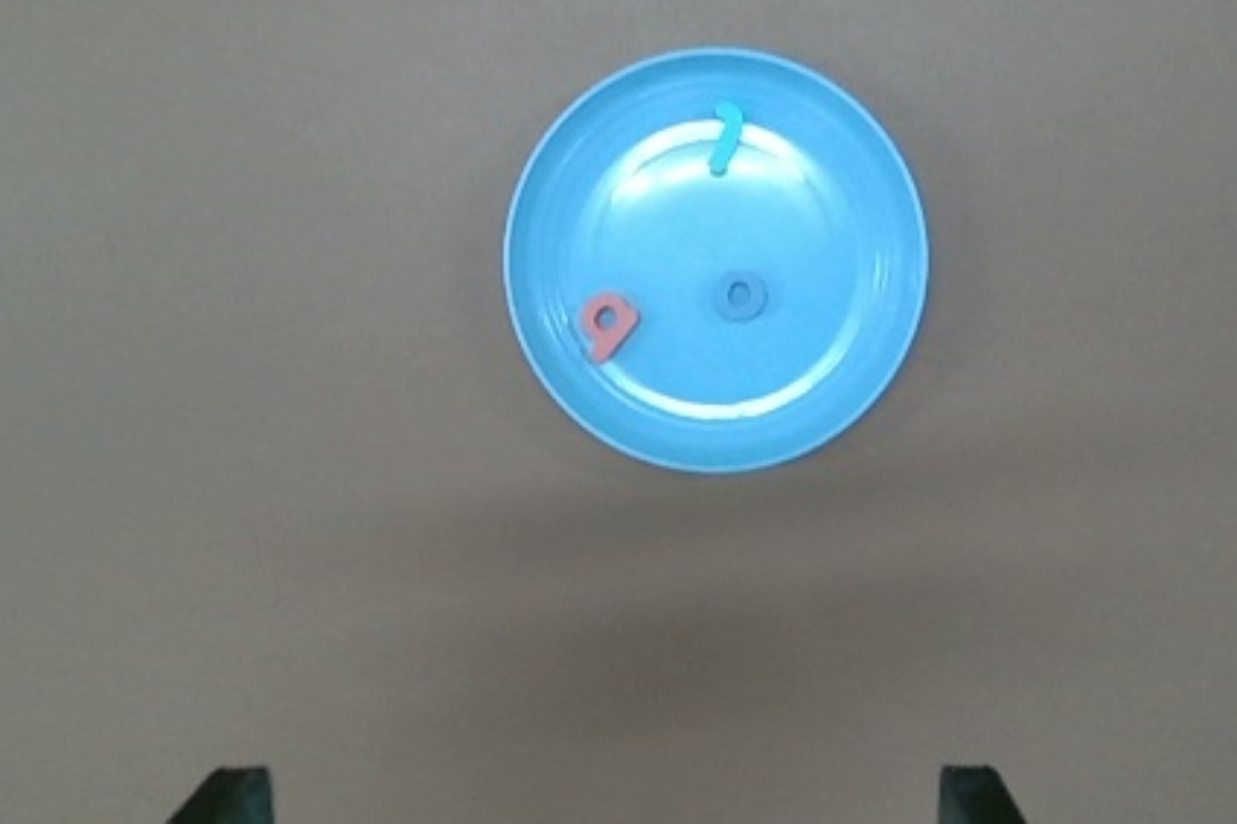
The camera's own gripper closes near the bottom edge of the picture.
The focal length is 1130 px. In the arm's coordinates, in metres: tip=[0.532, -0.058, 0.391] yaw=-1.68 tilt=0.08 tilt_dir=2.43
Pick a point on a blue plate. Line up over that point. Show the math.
Blue plate: at (714, 237)
Spot straight below the gripper: (695, 372)
Gap right in the picture ≈ 0.010 m
Gap up in the picture ≈ 0.064 m
Picture right, in the arm's axes = (cos(yaw), sin(yaw)) = (cos(-1.68), sin(-1.68)) = (-0.109, -0.994)
Picture up, in the arm's axes = (-sin(yaw), cos(yaw)) = (0.994, -0.109)
Move = gap right × picture right + gap up × picture up = 0.010 × (-0.109, -0.994) + 0.064 × (0.994, -0.109) = (0.063, -0.017) m
Target = tip + move = (0.532, -0.058) + (0.063, -0.017) = (0.595, -0.075) m
Distance to move = √(0.063² + (-0.017)²) = 0.065 m
Lined up to begin with (within 0.02 m)? 0.065 ≥ 0.02, so no
